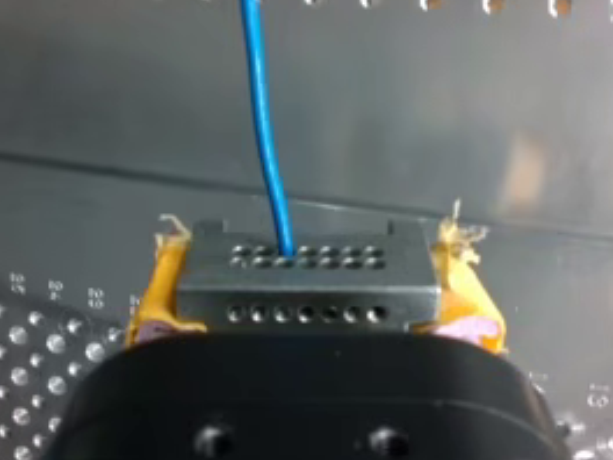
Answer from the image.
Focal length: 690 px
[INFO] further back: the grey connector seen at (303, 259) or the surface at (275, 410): the grey connector seen at (303, 259)
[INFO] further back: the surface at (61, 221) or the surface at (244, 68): the surface at (61, 221)
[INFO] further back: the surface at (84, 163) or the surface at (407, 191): the surface at (84, 163)
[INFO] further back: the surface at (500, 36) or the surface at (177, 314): the surface at (500, 36)
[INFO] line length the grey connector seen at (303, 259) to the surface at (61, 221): 20.5 cm
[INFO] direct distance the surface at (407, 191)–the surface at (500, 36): 6.0 cm
